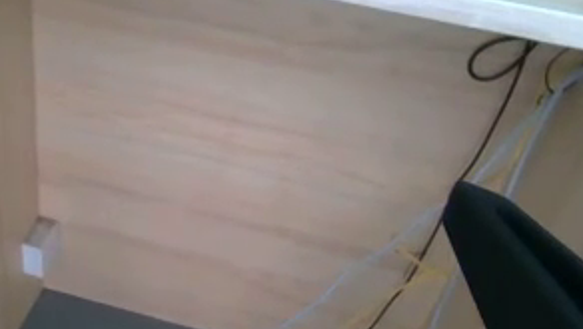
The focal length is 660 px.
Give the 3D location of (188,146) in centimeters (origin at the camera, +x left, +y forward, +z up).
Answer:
(16.2, 104.7, 2.9)

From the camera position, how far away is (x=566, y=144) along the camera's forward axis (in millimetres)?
873

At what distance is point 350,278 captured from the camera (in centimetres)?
116.7

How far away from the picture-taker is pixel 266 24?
921 millimetres

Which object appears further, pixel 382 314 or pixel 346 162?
pixel 382 314

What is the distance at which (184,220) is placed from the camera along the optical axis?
1.139 meters

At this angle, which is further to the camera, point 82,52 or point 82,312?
point 82,312

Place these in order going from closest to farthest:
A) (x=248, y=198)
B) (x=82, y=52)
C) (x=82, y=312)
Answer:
1. (x=82, y=52)
2. (x=248, y=198)
3. (x=82, y=312)

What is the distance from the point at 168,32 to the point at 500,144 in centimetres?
47.6

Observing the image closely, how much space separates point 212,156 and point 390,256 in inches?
13.08

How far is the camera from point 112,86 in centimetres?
99.0

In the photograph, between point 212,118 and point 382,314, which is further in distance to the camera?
point 382,314

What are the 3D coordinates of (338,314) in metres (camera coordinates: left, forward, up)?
(-0.082, 1.223, -0.270)

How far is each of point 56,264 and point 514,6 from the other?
3.469 feet

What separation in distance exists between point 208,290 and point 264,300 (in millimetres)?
106

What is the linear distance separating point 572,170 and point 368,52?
0.926ft

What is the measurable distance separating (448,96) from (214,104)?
0.320 m

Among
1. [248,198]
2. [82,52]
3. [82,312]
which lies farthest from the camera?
[82,312]

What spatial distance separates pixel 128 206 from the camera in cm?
113.0

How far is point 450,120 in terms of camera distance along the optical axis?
0.986 metres

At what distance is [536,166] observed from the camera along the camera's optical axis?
0.932m

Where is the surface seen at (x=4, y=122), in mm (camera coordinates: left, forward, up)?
(414, 920, 65)

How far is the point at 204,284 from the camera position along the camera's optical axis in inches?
48.36
